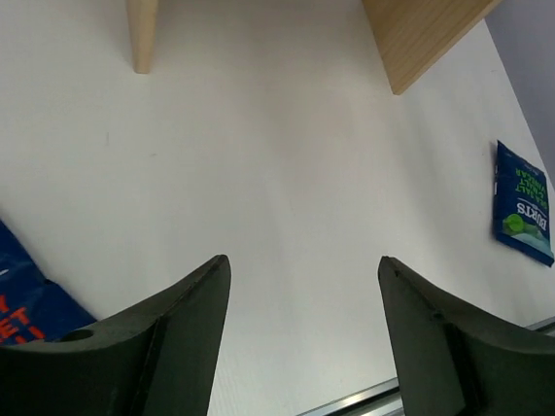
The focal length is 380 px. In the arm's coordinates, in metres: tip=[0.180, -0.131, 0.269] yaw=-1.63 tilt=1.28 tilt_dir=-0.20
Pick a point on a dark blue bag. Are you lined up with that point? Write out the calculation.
Dark blue bag: pixel (37, 310)
Where the gripper would land, going straight down: (192, 326)
Offset right in the image ≈ -0.126 m
Offset up in the image ≈ 0.002 m
Image right, in the arm's axes = (cos(yaw), sin(yaw)) = (cos(-1.63), sin(-1.63)) = (-0.059, -0.998)
Image up, in the arm's axes = (-sin(yaw), cos(yaw)) = (0.998, -0.059)
Move = offset right × image right + offset up × image up = -0.126 × (-0.059, -0.998) + 0.002 × (0.998, -0.059) = (0.009, 0.126) m
Goal = tip + move = (0.180, -0.131) + (0.009, 0.126) = (0.189, -0.005) m
Distance to move = √(0.009² + 0.126²) = 0.126 m
Lined up (within 0.02 m)? 0.126 ≥ 0.02, so no
